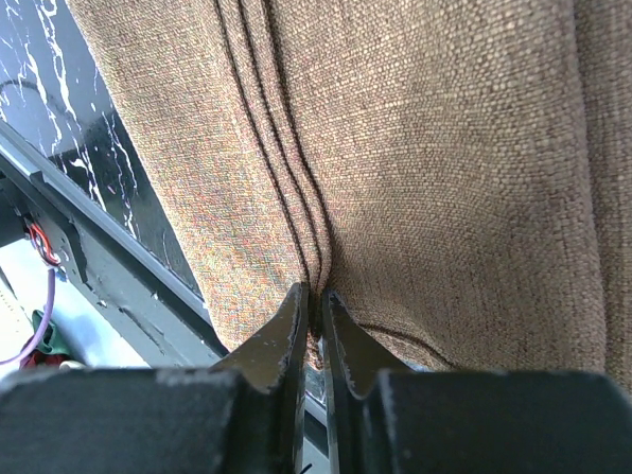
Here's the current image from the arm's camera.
Prompt: Could you estimate how far point <248, 135> is from the camera?
Response: 5.2 in.

Prompt: Is the distance from the camera to point <171, 47> greater than the distance to point <135, 213>?
Response: No.

Prompt: Depth to point <134, 373>, please.
Response: 1.3 in.

Prompt: Is the separation between point <515, 65> and the camera under 1.6 in?
Response: No.

Prompt: How far away does point <383, 60> sit from the point where this was shot?
Response: 3.9 in.

